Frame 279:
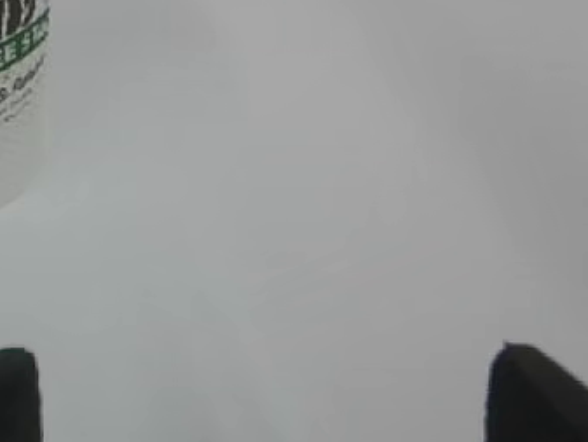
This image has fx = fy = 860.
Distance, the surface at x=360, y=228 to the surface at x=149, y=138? The Euclidean distance from the surface at x=360, y=228 to the surface at x=149, y=138 measures 8.2 cm.
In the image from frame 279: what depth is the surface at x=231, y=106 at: By my estimate, the surface at x=231, y=106 is 32.3 cm from the camera.
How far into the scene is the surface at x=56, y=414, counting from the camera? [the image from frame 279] The surface at x=56, y=414 lies at roughly 22.5 cm from the camera.
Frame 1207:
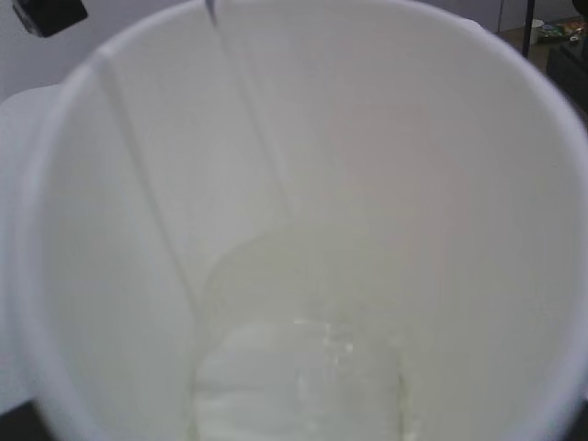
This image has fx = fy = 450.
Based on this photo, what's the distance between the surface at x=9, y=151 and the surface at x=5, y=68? The actual distance between the surface at x=9, y=151 and the surface at x=5, y=68 is close to 17.9 cm.
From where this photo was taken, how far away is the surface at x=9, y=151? The range from the camera to the surface at x=9, y=151 is 47.0 cm.
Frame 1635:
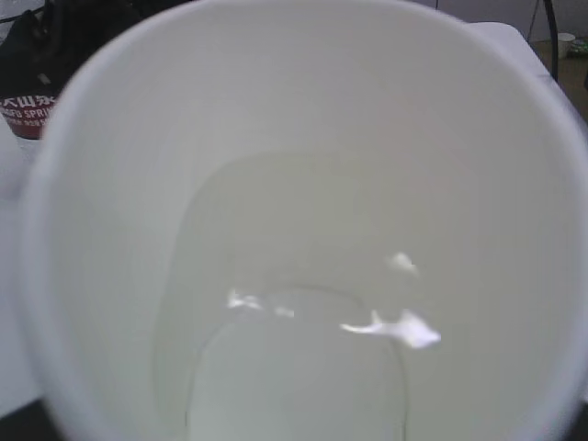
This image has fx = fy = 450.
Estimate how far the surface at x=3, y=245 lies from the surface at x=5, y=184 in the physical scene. The segment joining the surface at x=5, y=184 and the surface at x=3, y=245 has a length of 7.3 cm.
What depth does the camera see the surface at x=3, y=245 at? The estimated depth of the surface at x=3, y=245 from the camera is 32.8 cm.
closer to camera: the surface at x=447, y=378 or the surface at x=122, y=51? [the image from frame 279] When the surface at x=447, y=378 and the surface at x=122, y=51 are compared by distance to the camera, the closer is the surface at x=447, y=378.
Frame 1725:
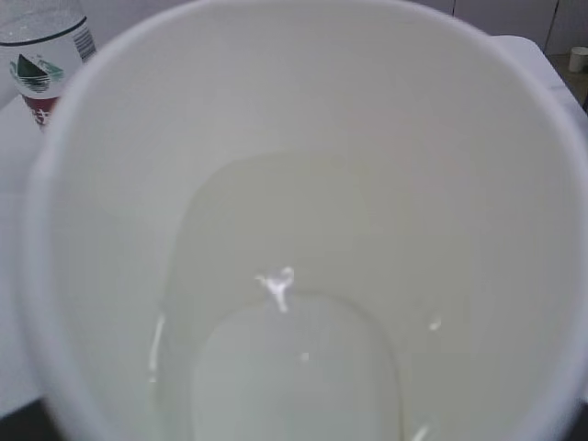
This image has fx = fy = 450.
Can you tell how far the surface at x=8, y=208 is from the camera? Seen from the camera, the surface at x=8, y=208 lies at a depth of 36.4 cm.
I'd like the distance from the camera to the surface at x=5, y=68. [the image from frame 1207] The distance between the camera and the surface at x=5, y=68 comes out to 58.1 cm.
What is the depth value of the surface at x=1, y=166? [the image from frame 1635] The depth of the surface at x=1, y=166 is 39.5 cm.
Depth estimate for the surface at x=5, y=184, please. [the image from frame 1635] The distance from the camera to the surface at x=5, y=184 is 37.7 cm.
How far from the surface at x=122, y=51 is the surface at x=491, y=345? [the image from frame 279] The distance separating the surface at x=491, y=345 and the surface at x=122, y=51 is roughly 18.0 cm.
